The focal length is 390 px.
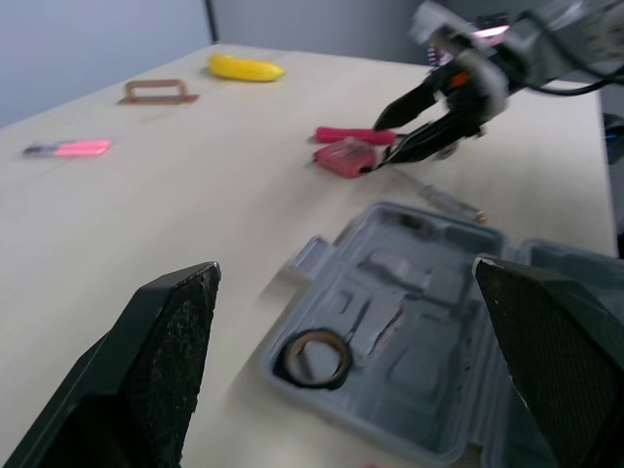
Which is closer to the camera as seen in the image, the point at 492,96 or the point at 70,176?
the point at 492,96

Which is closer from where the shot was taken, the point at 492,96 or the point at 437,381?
the point at 437,381

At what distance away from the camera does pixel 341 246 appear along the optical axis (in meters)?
0.300

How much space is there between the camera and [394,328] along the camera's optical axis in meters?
0.251

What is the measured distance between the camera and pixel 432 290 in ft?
0.904

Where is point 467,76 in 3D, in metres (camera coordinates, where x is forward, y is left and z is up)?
(0.319, -0.129, 0.130)

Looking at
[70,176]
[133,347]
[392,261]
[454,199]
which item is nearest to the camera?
[133,347]

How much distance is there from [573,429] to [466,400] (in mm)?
159

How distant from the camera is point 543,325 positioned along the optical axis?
0.243 ft

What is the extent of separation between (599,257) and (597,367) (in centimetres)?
27.5

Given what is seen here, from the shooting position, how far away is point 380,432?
20.0 cm

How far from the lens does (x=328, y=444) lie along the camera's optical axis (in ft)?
0.671

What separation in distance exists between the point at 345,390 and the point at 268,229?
16.9 centimetres

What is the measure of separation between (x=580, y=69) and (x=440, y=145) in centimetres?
12.6

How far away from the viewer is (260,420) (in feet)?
0.702

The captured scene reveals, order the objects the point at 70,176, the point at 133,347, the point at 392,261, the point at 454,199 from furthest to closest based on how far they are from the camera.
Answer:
the point at 70,176, the point at 454,199, the point at 392,261, the point at 133,347

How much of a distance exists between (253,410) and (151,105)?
20.91 inches

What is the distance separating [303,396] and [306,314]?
56mm

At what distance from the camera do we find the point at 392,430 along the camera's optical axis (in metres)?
0.200

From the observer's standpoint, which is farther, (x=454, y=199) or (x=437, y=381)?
(x=454, y=199)

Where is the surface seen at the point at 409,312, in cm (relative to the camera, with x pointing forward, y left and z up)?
(26.0, -6.6, -5.4)

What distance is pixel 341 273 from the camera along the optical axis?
0.286 metres

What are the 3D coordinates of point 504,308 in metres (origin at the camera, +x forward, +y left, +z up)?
(0.090, -0.045, -0.018)
